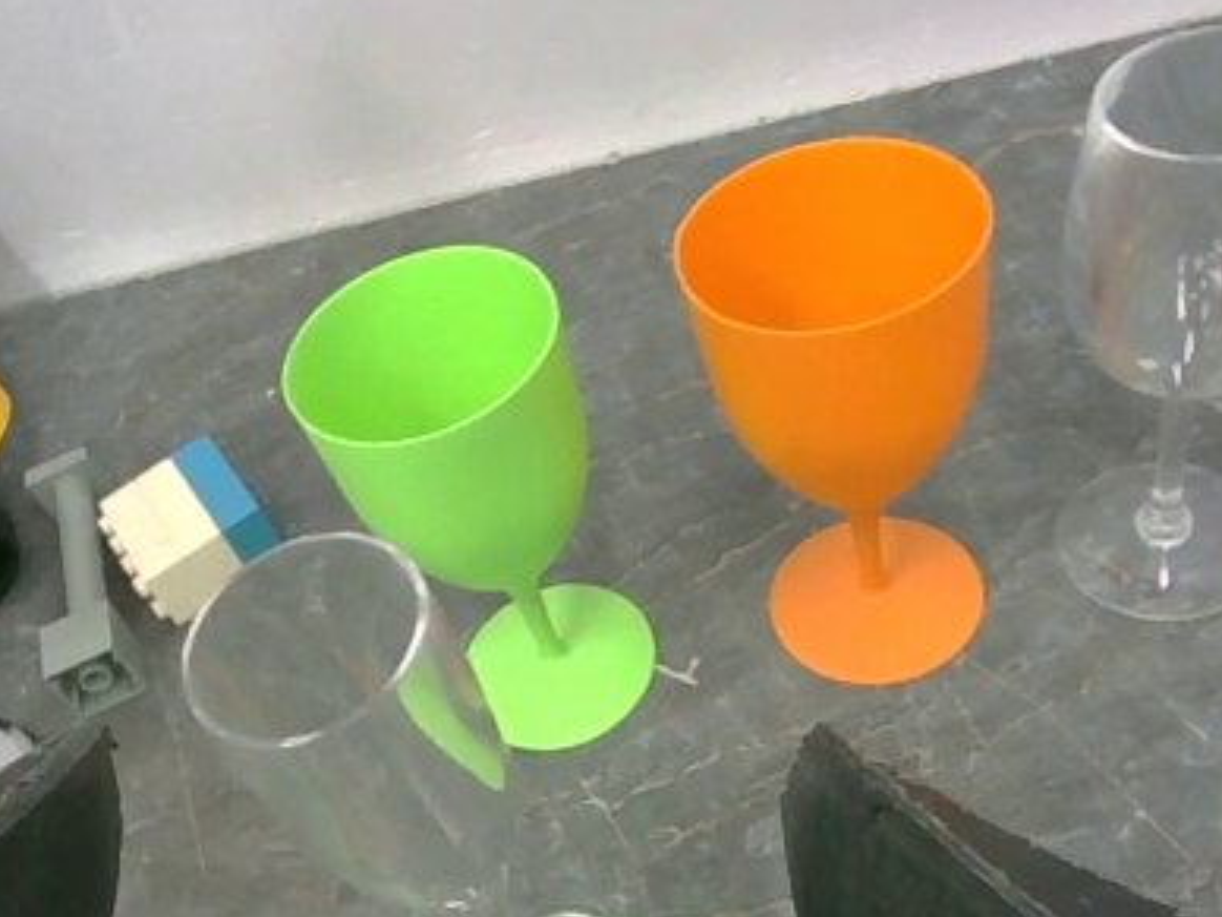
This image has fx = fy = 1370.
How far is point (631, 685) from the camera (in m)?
0.495
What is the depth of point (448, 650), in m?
0.278
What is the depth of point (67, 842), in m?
0.128
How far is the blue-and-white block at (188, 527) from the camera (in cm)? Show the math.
Physical size ≈ 6.1 cm
Edges: (128, 572), (245, 486)
Size in the image = sqrt((245 - 128)^2 + (572 - 486)^2) = 145 px
Depth = focal length * physical size / size in the image = 1370 * 6.1 / 145 = 57.6 cm
